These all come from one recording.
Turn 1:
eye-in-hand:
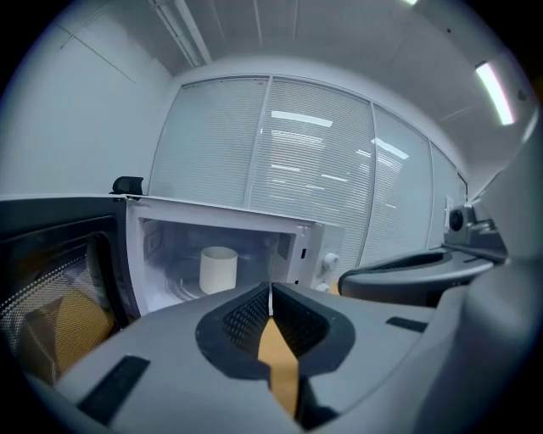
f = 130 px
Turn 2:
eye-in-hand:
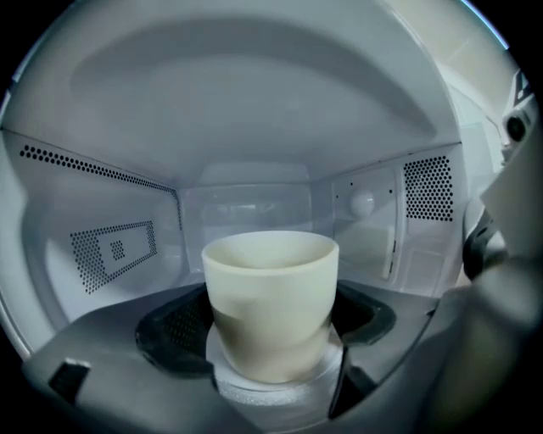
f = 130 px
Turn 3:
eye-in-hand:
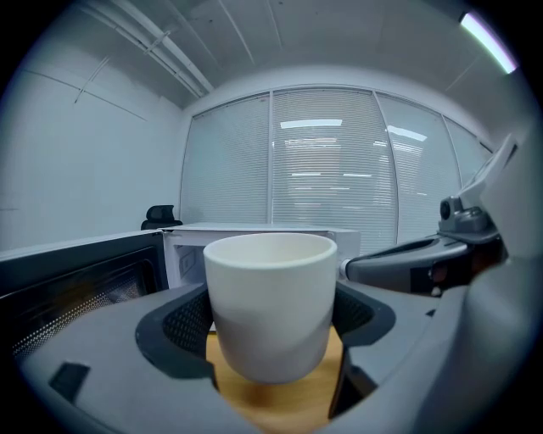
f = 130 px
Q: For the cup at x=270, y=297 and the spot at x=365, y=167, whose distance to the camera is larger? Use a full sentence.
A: Of the cup at x=270, y=297 and the spot at x=365, y=167, the one with the larger depth is the spot at x=365, y=167.
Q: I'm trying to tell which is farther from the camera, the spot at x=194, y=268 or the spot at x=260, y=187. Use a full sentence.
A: Measured from the camera, the farther of the spot at x=194, y=268 and the spot at x=260, y=187 is the spot at x=260, y=187.
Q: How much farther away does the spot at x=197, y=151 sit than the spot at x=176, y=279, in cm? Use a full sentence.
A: Along the optical axis, the spot at x=197, y=151 is offset behind the spot at x=176, y=279 by 109.8 cm.
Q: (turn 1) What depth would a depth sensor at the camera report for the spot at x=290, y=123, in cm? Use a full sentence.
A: The distance from the camera to the spot at x=290, y=123 is 98.2 cm.
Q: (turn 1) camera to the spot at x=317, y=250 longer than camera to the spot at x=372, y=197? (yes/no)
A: No
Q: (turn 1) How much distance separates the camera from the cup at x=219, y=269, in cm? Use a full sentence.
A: Relative to the camera, the cup at x=219, y=269 sits at a depth of 24.8 cm.
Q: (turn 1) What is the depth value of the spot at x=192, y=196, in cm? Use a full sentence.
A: In camera coordinates, the spot at x=192, y=196 has a depth of 106.7 cm.
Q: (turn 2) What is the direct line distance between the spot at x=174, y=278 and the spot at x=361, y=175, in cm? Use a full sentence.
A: The 3D distance between the spot at x=174, y=278 and the spot at x=361, y=175 comes to 34.6 cm.
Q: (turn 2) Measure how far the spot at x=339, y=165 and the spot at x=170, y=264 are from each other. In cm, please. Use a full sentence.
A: In the real scene, the spot at x=339, y=165 and the spot at x=170, y=264 are separated by 33.3 cm, point to point.
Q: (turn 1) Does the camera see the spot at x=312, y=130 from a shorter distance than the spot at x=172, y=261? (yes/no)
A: No
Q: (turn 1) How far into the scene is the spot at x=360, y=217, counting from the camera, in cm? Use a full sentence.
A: In camera coordinates, the spot at x=360, y=217 has a depth of 101.8 cm.
